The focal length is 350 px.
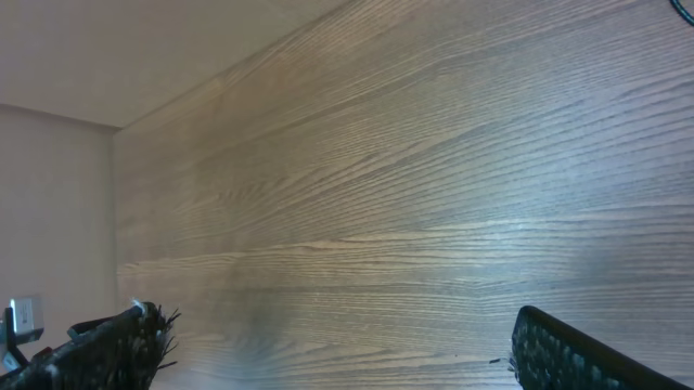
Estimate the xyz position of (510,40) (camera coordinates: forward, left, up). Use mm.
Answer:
(428, -204, 187)

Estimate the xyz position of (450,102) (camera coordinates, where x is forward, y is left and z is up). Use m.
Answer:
(0.467, -0.142, 0.121)

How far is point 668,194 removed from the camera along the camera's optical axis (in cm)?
34.0

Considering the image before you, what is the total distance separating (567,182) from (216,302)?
2.141 feet

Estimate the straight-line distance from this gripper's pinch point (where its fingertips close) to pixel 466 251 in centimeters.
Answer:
38.6

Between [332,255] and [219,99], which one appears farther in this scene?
[219,99]

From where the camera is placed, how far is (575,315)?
378 mm

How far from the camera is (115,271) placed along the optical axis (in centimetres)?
97.9

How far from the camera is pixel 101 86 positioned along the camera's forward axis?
756 mm

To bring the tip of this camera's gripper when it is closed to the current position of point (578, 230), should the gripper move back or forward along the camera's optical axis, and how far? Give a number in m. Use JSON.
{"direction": "forward", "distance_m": 0.285}

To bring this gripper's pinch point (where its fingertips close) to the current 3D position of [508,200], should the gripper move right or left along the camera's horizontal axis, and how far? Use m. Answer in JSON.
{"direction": "right", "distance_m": 0.198}

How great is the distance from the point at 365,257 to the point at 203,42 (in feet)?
1.596

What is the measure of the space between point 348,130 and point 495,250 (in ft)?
0.908

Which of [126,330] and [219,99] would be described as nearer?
[126,330]

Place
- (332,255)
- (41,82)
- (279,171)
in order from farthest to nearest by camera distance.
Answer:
(41,82), (279,171), (332,255)

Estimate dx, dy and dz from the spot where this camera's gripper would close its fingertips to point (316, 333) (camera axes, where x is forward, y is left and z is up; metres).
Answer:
(0.479, 0.045, -0.194)

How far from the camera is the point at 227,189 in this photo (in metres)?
0.717

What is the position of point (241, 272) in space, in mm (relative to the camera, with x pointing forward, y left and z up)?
(681, 199, -154)

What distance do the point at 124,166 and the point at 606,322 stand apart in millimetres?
1097

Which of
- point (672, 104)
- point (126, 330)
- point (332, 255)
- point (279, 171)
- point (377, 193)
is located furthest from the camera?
point (279, 171)

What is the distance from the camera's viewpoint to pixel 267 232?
0.646m

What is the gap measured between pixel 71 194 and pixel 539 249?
109.2 cm

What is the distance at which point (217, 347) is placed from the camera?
0.710m

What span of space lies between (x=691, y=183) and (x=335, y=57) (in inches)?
18.65

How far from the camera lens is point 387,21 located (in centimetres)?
52.6

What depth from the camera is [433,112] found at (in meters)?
0.479

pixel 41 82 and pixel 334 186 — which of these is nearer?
pixel 334 186
